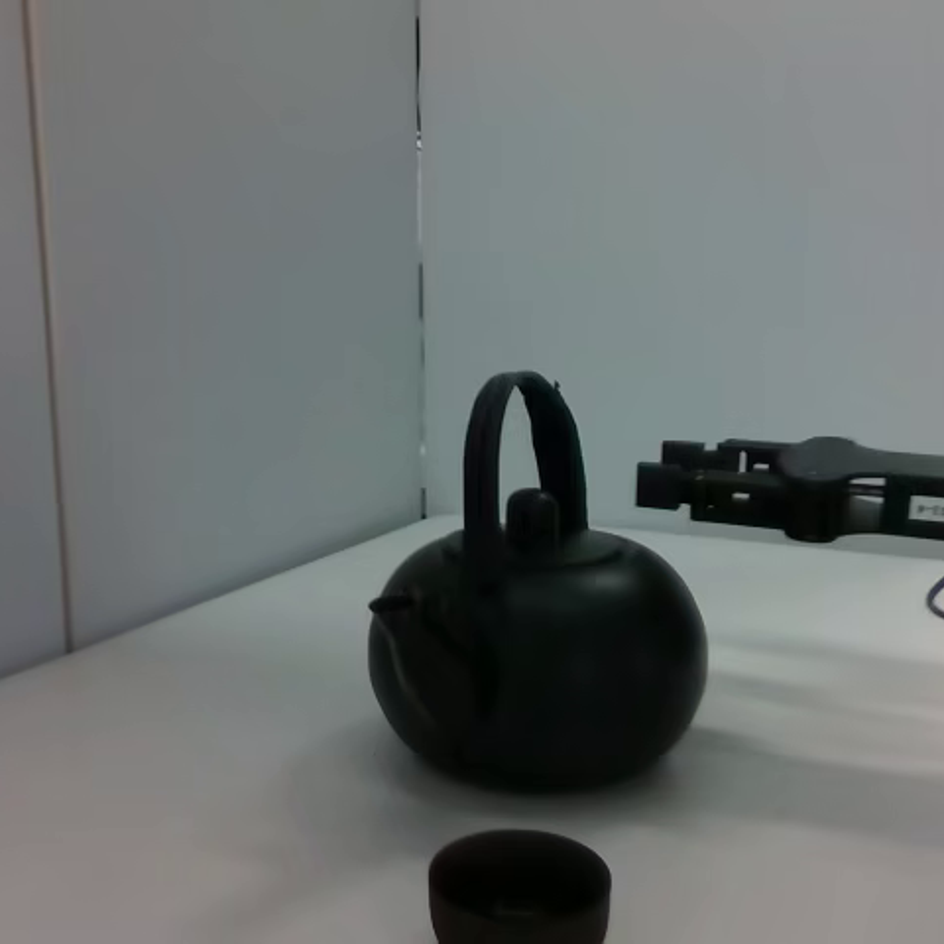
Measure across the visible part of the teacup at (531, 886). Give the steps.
Physical size ≈ 5.0 cm
Endpoints: (429, 886), (610, 886)
Size in the image = 610 - 429 = 181 px
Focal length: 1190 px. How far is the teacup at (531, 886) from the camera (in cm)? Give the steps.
Distance = focal length · physical size / size in the image = 1190 · 5.0 / 181 = 32.9 cm
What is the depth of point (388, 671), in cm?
45.0
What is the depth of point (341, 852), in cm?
41.2
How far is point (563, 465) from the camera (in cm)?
49.7
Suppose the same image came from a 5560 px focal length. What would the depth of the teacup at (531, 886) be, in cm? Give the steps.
Distance = focal length · physical size / size in the image = 5560 · 5.0 / 181 = 153.6 cm
